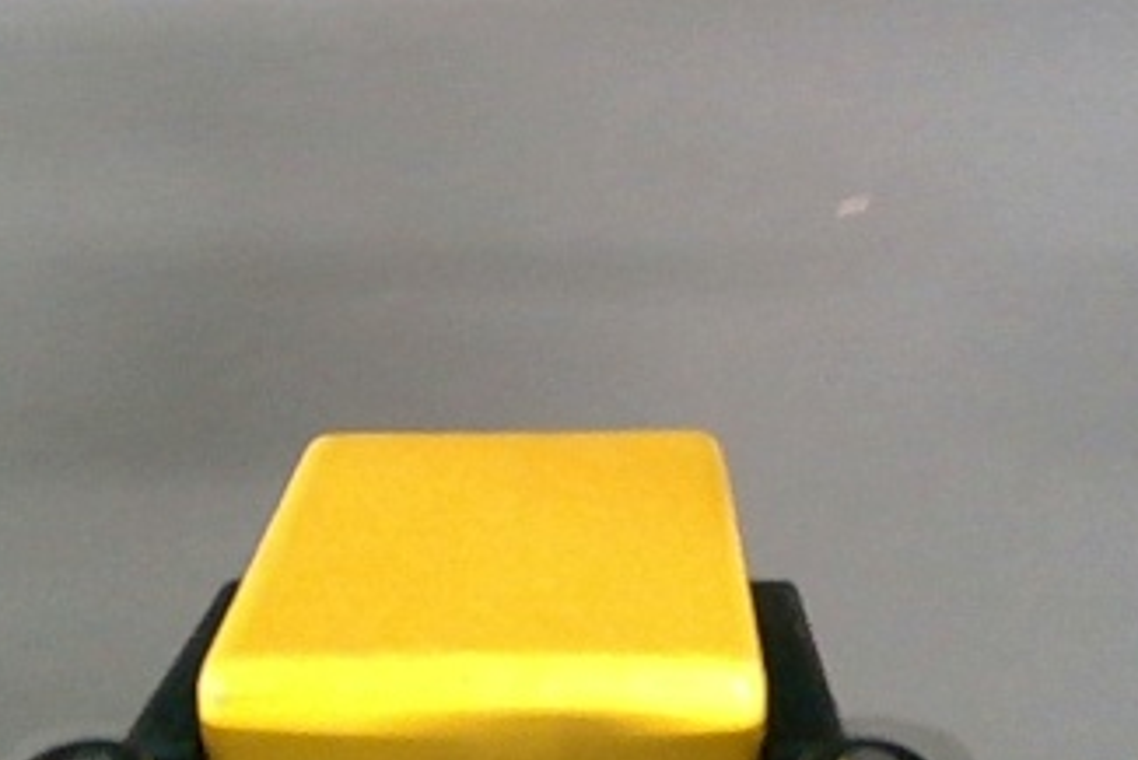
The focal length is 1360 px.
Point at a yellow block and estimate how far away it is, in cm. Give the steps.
Position in the image: (484, 660)
Edge pixels: (204, 730), (761, 730)
Size in pixels = 761 - 204 = 557 px
Real size ≈ 4.9 cm
Distance = focal length * real size / size in pixels = 1360 * 4.9 / 557 = 12.0 cm
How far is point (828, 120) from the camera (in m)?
0.342
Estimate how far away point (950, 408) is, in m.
0.361
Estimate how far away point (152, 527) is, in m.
0.382
